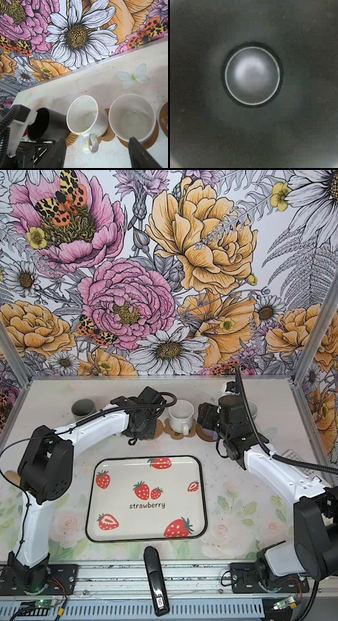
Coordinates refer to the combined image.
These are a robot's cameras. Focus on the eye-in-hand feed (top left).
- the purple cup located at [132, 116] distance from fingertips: 0.19 m.
